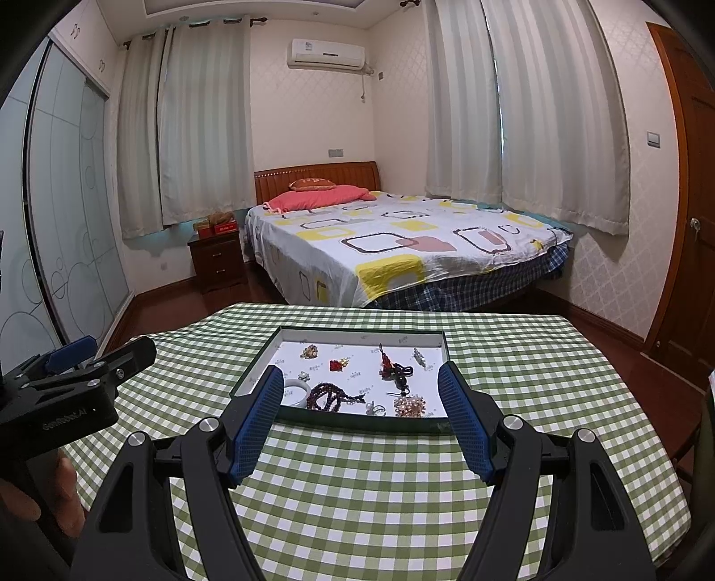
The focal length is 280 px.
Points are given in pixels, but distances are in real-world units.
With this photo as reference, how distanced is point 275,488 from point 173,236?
257.3 cm

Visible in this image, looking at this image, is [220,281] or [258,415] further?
[220,281]

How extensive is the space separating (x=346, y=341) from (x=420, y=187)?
2.27m

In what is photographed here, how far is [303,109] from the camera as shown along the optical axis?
89.07 inches

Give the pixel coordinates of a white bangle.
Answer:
(297, 389)

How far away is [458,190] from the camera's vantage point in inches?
74.68

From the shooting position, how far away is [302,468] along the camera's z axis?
289 millimetres

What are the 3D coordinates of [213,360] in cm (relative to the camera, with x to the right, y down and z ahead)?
(-30.3, 12.6, 49.3)

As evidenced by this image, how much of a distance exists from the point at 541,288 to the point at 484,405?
1909 millimetres

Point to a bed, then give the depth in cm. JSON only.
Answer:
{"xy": [402, 242], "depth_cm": 95.0}

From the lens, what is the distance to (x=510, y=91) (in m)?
1.20

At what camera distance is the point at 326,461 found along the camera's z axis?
300mm

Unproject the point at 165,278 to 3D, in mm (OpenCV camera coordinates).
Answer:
(-1904, -199, 2154)

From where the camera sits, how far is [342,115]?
248.3 centimetres

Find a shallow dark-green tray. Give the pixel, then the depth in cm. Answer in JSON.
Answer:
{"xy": [353, 423], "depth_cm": 33.6}

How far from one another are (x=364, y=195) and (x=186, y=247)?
1739mm

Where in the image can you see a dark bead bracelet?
(329, 398)

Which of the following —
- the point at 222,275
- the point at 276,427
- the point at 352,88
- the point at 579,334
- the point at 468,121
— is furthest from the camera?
the point at 352,88

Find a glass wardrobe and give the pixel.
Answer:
(58, 224)

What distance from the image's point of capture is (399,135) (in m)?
2.40

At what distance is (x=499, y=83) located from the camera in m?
1.25

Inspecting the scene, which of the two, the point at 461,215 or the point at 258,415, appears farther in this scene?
the point at 461,215
